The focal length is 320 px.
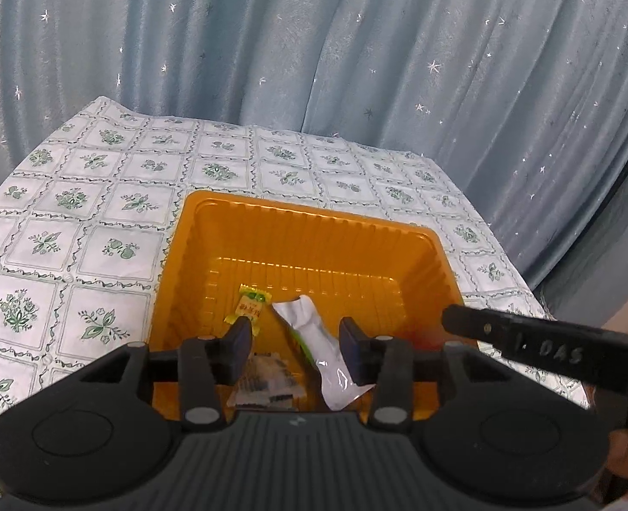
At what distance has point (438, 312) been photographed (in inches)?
12.06

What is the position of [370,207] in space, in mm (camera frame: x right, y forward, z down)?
(86, 478, -71)

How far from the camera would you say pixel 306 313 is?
28.4 cm

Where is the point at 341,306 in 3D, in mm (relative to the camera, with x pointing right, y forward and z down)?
(28, 330, 53)

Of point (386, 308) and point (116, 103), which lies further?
point (116, 103)

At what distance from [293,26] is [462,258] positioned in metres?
0.483

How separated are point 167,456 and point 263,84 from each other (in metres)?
0.617

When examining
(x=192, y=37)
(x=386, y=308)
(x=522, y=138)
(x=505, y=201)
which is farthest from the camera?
(x=505, y=201)

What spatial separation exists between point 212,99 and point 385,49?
38.4 cm

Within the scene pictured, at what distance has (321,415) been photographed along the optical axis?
0.203ft

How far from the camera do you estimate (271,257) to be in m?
0.336

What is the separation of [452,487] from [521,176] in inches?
38.77

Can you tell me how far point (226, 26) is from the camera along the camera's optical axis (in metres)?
0.492

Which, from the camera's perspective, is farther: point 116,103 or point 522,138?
point 522,138

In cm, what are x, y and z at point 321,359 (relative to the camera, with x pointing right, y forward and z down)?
(0.7, 25.6, 8.6)

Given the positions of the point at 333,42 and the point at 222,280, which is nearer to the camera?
the point at 222,280

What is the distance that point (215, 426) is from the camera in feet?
0.188

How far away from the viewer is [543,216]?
1.038 m

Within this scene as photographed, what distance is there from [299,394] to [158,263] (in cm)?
19.8

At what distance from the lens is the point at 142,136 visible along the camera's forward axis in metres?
0.459

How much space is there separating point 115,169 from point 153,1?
0.343 meters

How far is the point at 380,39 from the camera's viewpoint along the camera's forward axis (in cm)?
55.2

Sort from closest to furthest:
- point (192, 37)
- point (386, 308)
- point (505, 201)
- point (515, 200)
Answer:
point (386, 308), point (192, 37), point (505, 201), point (515, 200)
